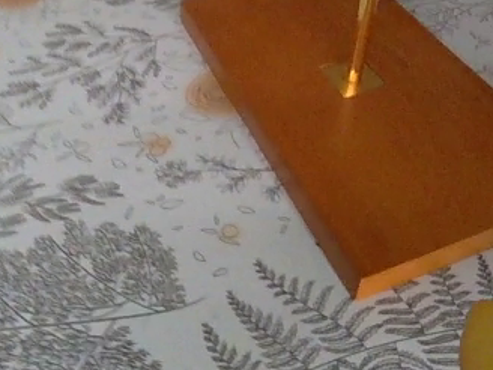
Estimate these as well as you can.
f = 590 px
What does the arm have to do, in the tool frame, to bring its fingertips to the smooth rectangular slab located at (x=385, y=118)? 11.1 centimetres to the right; 5.6 centimetres down; 19.4 centimetres forward.
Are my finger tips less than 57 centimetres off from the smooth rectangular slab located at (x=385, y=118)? Yep.
